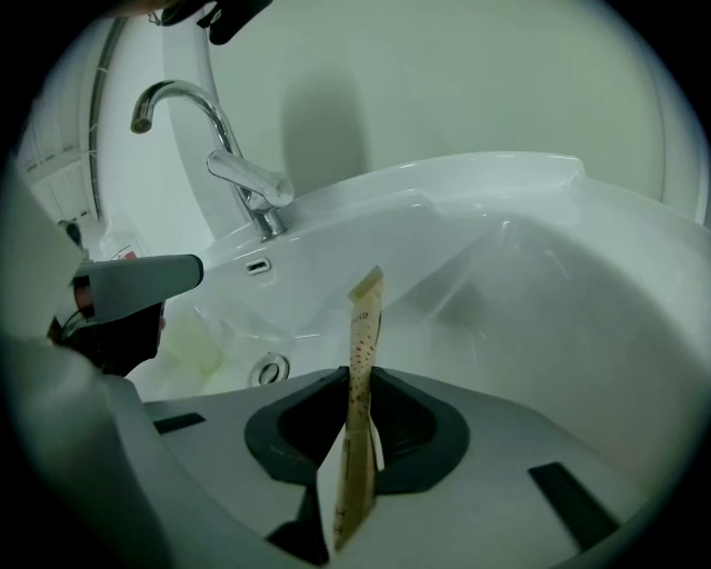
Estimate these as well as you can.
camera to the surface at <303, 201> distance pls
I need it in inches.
Maybe 9.2 inches.
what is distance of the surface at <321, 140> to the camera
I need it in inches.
I'd say 11.3 inches.
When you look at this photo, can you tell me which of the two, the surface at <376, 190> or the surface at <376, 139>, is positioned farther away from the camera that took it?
Probably the surface at <376, 139>.
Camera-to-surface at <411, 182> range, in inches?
Its depth is about 7.4 inches.
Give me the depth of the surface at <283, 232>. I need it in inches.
The depth is 9.2 inches.
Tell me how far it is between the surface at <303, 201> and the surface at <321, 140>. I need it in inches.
approx 7.3 inches
